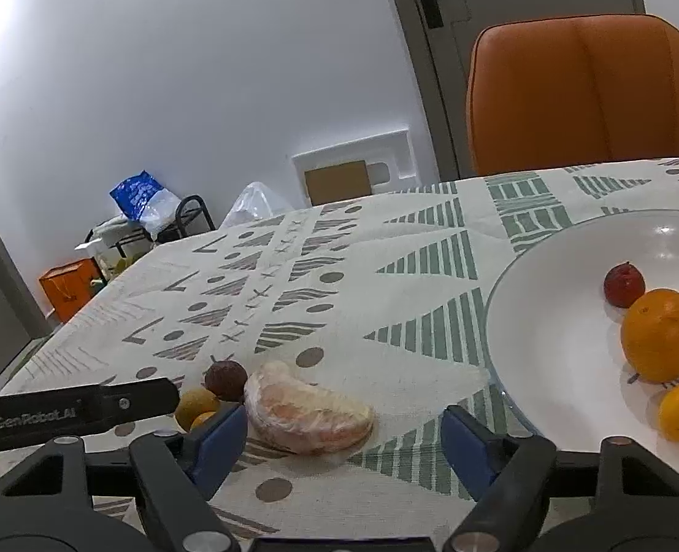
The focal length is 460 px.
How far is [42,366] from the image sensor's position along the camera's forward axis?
38.5 cm

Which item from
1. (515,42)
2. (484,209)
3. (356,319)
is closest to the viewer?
(356,319)

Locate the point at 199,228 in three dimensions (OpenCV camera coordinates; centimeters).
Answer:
(-61.4, -21.4, 193.8)

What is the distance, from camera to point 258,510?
185mm

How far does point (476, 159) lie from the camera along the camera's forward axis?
0.590 m

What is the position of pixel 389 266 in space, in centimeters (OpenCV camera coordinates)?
(3.7, -0.7, 34.0)

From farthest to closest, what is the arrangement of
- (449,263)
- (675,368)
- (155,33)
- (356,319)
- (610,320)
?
(155,33) → (449,263) → (356,319) → (610,320) → (675,368)

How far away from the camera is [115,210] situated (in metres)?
2.026

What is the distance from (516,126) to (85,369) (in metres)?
0.599

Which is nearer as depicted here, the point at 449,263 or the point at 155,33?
the point at 449,263

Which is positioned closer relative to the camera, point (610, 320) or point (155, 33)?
point (610, 320)

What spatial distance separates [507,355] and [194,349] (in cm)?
22.3

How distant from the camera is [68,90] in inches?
68.87

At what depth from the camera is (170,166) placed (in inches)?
73.38

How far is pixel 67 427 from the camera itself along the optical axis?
147 millimetres

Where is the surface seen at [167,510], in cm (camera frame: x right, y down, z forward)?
(-2.7, 3.6, 6.1)

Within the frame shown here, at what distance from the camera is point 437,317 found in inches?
10.62

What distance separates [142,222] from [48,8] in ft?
3.926

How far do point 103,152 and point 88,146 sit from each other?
9.8 cm

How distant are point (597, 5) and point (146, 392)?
5.609 feet

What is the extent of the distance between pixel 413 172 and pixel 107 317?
138.0 centimetres

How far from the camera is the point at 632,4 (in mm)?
1140

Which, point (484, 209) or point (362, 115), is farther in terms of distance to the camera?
point (362, 115)
